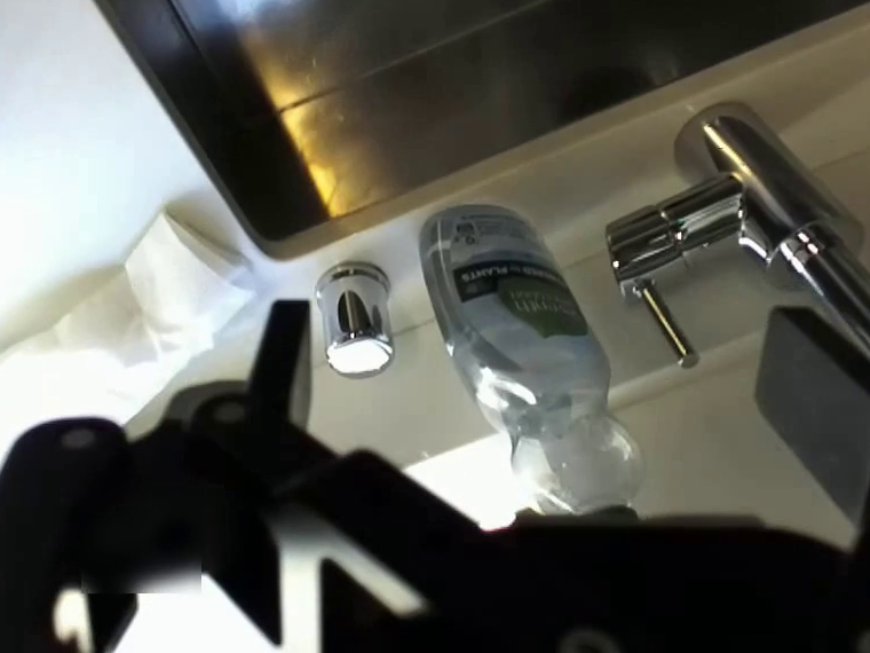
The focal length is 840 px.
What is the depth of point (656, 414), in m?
0.500
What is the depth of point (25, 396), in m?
0.492
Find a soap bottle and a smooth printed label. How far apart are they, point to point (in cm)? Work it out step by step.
Soap bottle: pixel (532, 366), depth ≈ 41.1 cm
Smooth printed label: pixel (527, 290), depth ≈ 45.1 cm
Offset in the image plane ≈ 3.5 cm
Depth offset = 45.1 - 41.1 = 4.0 cm
Distance = √(offset in the image plane² + depth offset²) = √(3.5² + 4.0²) = 5.3 cm
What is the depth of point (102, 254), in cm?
47.5
